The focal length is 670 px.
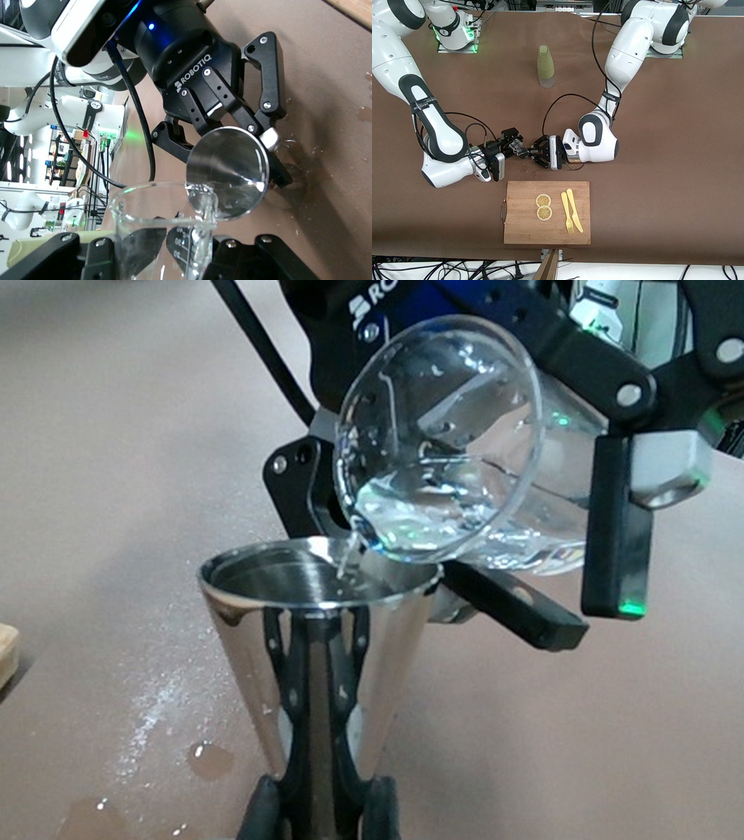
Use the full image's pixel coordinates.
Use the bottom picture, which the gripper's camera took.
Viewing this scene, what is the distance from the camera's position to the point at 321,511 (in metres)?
0.21

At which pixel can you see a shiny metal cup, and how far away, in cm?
(314,650), 11.2 cm

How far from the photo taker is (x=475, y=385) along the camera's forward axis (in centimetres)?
15.1

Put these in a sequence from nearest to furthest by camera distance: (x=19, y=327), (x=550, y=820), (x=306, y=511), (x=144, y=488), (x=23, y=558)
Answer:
(x=306, y=511) < (x=550, y=820) < (x=23, y=558) < (x=144, y=488) < (x=19, y=327)

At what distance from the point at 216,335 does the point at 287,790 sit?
694 mm

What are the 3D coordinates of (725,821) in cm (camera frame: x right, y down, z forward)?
(16.5, 12.2, 30.7)

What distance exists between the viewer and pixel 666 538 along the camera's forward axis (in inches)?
25.58

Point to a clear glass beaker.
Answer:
(440, 452)

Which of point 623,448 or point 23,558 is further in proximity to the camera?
point 23,558

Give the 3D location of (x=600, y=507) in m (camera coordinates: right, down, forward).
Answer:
(0.055, -0.013, 0.160)

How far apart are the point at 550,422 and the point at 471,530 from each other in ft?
0.12

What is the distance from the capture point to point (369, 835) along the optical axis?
0.13 meters

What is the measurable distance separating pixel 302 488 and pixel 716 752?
0.920ft

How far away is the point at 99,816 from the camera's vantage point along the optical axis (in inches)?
8.09

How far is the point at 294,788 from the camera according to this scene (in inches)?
4.95

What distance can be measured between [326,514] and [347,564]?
6.9 centimetres

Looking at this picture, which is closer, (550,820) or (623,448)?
(623,448)

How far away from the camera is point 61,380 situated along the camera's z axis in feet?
1.59

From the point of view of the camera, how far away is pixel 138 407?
490 millimetres
